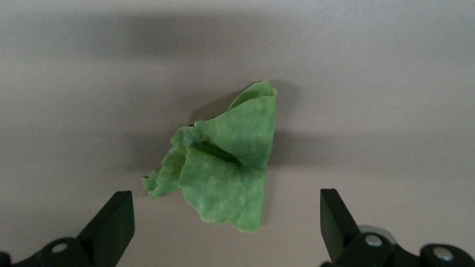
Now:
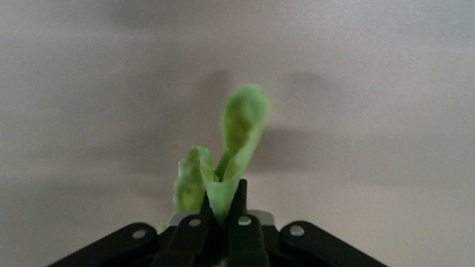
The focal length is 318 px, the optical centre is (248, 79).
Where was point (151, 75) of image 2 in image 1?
[149, 104]
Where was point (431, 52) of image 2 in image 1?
[358, 79]
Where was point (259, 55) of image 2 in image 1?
[230, 86]
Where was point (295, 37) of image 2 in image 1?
[256, 72]
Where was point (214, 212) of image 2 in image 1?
on the gripper
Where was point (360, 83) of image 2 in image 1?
[308, 105]
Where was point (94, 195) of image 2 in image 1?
[101, 205]
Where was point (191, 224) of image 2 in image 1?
on the gripper
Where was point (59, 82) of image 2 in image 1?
[78, 111]
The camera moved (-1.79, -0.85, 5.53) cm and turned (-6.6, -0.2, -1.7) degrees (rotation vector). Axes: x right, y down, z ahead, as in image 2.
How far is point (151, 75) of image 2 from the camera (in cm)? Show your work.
Match in image 1: (149, 104)
Lens distortion: small
Corrected for the turn = (149, 104) rotated by (6.6, 0.2, 1.7) degrees = (150, 64)
Parallax in y = 64 - 75 = -11 px
Pixels from centre = 64 - 79 = -15 px
Depth = (focal length · move down - pixels from centre · move ahead) / parallax = (318 · (-0.85) - (-15) · 5.53) / (-11) = (-270.3 - (-82.95)) / (-11) = -187.35 / (-11) = 17.0 cm
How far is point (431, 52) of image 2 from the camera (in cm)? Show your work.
Match in image 1: (358, 79)
Lens distortion: small
Corrected for the turn = (358, 79) rotated by (6.6, 0.2, 1.7) degrees = (360, 46)
Parallax in x = 360 - 431 = -71 px
Pixels from centre = 360 - 248 = 112 px
Depth = (focal length · move right - pixels from centre · move ahead) / parallax = (318 · (-1.79) - 112 · 5.53) / (-71) = (-569.22 - 619.36) / (-71) = -1188.58 / (-71) = 16.7 cm
